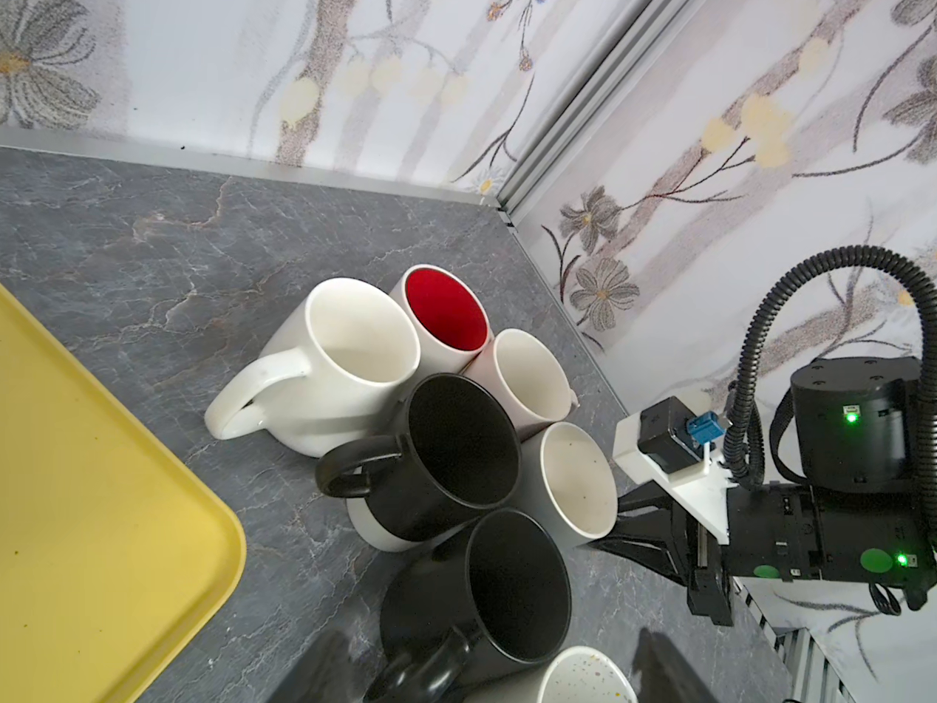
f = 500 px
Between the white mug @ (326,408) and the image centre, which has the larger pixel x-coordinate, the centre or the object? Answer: the centre
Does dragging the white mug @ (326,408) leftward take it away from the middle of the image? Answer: yes
